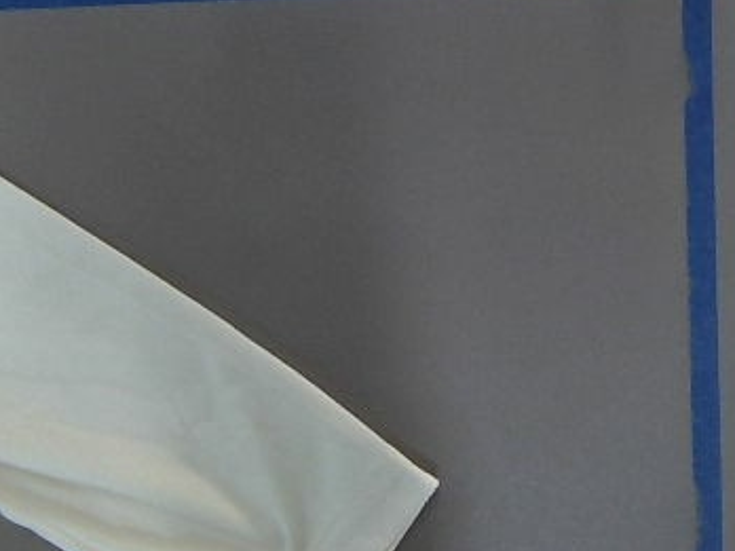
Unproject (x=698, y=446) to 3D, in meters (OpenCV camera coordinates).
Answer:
(0.116, 0.060, 0.341)

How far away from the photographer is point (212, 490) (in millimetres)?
359

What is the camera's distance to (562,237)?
0.337 meters

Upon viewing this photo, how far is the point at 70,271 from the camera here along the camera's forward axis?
0.358 meters

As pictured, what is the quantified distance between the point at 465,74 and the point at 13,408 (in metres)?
0.201

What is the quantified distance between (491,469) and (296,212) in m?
0.115

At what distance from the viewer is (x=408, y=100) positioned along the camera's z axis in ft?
1.106

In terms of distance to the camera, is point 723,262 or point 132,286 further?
point 132,286

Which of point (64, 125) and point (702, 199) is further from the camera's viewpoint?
point (64, 125)

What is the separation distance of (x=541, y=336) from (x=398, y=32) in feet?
0.386

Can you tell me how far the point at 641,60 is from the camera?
0.326m

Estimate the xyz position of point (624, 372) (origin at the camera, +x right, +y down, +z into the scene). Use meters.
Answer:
(0.090, 0.034, 0.341)

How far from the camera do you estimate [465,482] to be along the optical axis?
353 mm

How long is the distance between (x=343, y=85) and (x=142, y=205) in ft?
0.274

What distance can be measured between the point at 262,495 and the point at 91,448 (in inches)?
2.51

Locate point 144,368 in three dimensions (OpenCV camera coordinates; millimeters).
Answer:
(-79, 33, 360)

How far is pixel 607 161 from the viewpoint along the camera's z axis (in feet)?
1.089

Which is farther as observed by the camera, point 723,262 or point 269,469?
point 269,469

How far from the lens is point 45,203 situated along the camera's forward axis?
0.357 metres

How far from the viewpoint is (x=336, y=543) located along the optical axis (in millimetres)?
356

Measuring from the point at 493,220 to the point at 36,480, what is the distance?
0.618 feet
